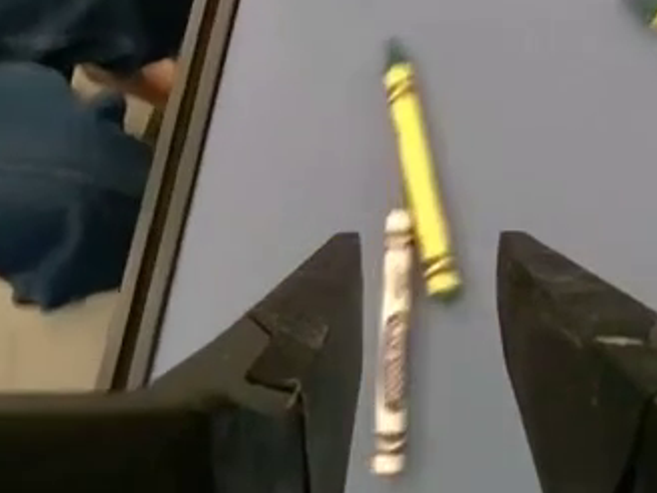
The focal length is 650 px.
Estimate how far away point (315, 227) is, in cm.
22.8
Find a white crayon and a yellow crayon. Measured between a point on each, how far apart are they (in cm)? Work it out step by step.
White crayon: at (391, 337), depth ≈ 20.4 cm
Yellow crayon: at (417, 177), depth ≈ 21.3 cm
Gap across the image ≈ 5.1 cm
Depth gap = 21.3 − 20.4 = 0.9 cm
Straight-line distance = √(gap across the image² + depth gap²) = √(5.1² + 0.9²) = 5.2 cm
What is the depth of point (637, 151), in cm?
20.0
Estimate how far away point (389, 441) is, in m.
0.195
